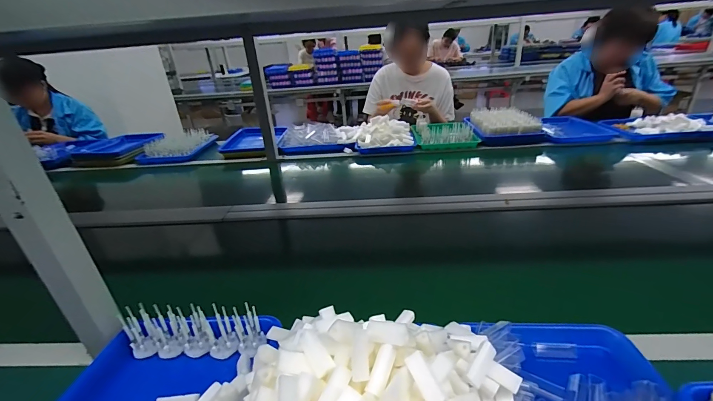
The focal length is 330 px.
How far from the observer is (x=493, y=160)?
1.423 meters

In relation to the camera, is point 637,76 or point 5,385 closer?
point 5,385

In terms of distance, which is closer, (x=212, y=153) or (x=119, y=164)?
(x=119, y=164)

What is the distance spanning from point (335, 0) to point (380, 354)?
58.64 inches

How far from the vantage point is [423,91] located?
181.8cm

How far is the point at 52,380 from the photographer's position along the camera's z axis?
549 millimetres

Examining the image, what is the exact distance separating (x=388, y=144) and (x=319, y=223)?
47.0 centimetres

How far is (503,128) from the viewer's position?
1.322m

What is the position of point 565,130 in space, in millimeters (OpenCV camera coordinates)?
(909, -302, 1427)

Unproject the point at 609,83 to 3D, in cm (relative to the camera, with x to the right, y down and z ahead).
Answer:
(122.1, -56.4, 158.5)

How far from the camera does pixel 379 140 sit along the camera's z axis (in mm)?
1361

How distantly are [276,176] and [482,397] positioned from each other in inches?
47.35

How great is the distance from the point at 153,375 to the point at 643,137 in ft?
5.827

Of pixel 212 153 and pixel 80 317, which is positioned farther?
pixel 212 153

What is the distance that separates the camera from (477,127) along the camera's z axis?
1412 mm

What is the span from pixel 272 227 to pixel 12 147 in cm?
143.6

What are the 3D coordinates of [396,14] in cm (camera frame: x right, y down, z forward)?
(18.4, -86.3, 152.2)

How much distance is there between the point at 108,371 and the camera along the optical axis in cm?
45.2

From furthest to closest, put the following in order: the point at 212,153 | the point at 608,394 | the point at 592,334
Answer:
the point at 212,153 > the point at 592,334 > the point at 608,394

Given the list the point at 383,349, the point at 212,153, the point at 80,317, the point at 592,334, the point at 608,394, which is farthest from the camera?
the point at 212,153

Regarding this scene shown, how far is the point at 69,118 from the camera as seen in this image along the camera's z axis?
5.964 ft

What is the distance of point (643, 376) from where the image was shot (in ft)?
1.342

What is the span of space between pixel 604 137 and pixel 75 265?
1.700m
